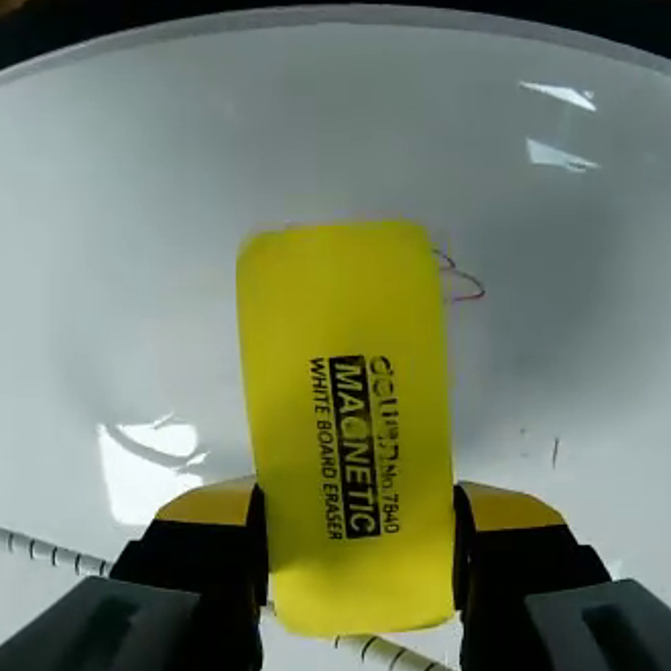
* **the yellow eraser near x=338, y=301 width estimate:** 0.046 m
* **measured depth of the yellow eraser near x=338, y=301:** 0.098 m
